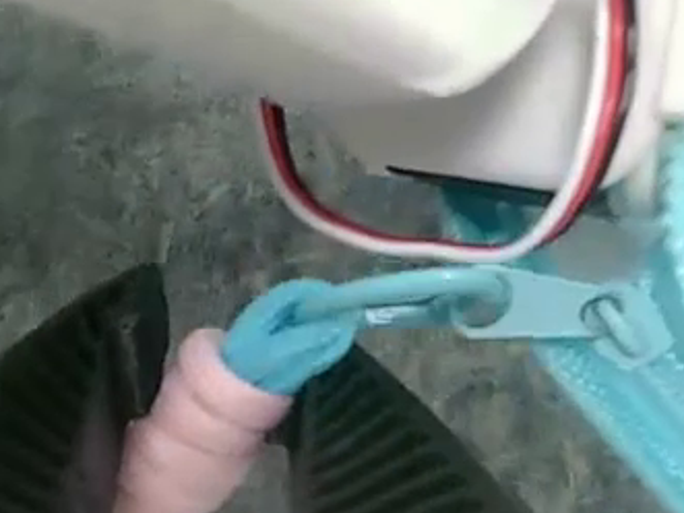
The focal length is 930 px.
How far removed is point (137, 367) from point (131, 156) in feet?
0.43

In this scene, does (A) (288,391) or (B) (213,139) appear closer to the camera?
(A) (288,391)

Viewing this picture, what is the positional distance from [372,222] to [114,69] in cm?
8.4

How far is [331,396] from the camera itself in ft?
0.37

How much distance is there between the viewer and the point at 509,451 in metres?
0.28

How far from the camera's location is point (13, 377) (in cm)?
10.7

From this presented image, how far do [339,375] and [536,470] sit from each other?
181 mm

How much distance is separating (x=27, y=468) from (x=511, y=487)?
0.682 ft

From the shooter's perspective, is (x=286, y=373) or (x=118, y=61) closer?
(x=286, y=373)

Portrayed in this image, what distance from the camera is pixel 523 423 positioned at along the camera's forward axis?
0.28 metres

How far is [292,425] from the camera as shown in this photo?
0.12 m

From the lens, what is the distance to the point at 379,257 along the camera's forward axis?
0.27 meters

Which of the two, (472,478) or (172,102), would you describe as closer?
(472,478)

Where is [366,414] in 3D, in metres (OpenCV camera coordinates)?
(0.003, 0.018, 0.107)

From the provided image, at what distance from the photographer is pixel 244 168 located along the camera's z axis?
0.829ft

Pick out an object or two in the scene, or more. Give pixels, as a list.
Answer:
- slider [546,298]

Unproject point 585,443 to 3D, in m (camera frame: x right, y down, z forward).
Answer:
(0.071, 0.054, 0.288)

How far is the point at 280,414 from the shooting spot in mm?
119
